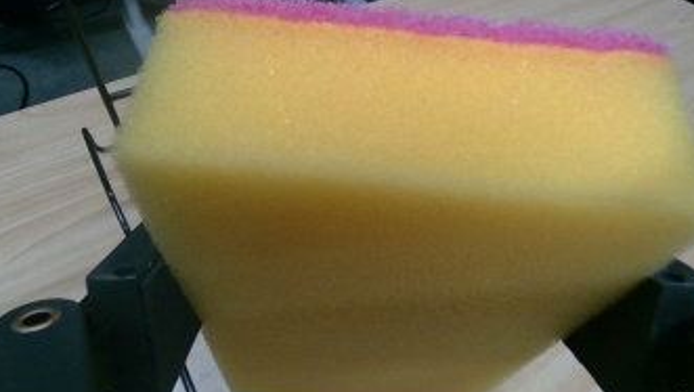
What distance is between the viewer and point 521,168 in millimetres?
45

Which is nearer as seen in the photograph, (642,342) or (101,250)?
(642,342)

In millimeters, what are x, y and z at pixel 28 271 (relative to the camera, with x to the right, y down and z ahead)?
(-174, 41, 239)

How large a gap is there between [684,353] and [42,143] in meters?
0.349

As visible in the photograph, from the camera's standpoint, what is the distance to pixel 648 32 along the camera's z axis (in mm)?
438

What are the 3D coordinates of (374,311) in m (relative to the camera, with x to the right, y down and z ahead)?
(0.004, 0.017, 0.069)

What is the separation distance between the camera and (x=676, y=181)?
46 mm

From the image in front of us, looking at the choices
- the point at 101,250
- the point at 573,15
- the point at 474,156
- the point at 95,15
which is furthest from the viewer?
the point at 95,15

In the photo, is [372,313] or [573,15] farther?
[573,15]

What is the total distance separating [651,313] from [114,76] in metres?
1.539

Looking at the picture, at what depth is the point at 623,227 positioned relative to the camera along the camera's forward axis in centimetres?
4.9

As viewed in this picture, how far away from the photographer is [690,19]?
1.503 feet

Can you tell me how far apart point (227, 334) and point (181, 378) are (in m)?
0.155

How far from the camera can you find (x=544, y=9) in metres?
0.452

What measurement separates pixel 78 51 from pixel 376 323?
1.673m

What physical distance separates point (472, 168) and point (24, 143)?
13.54 inches

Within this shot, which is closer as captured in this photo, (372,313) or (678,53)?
(372,313)

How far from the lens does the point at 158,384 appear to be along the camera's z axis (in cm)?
6.9

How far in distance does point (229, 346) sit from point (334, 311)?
29mm

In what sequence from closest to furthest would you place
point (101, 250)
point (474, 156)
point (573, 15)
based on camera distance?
point (474, 156) → point (101, 250) → point (573, 15)

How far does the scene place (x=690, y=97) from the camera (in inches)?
14.87

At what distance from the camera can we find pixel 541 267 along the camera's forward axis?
5.7 centimetres

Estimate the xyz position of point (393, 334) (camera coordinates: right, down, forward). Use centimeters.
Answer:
(0.8, 2.3, 7.6)
